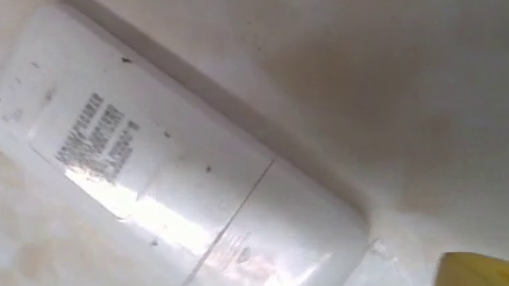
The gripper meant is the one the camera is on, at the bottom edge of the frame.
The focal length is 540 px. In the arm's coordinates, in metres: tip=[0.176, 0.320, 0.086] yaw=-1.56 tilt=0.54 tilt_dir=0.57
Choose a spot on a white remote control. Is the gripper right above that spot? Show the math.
White remote control: pixel (175, 182)
Where the gripper would land: (270, 203)
Offset right in the picture ≈ -0.028 m
Offset up in the picture ≈ 0.004 m
Picture right, in the arm's axes = (cos(yaw), sin(yaw)) = (cos(-1.56), sin(-1.56)) = (0.011, -1.000)
Picture up, in the arm's axes = (-sin(yaw), cos(yaw)) = (1.000, 0.011)
Move = offset right × picture right + offset up × picture up = -0.028 × (0.011, -1.000) + 0.004 × (1.000, 0.011) = (0.004, 0.028) m
Goal = tip + move = (0.176, 0.320) + (0.004, 0.028) = (0.180, 0.348) m
Distance to move = √(0.004² + 0.028²) = 0.028 m
Lined up (within 0.02 m)? 0.028 ≥ 0.02, so no
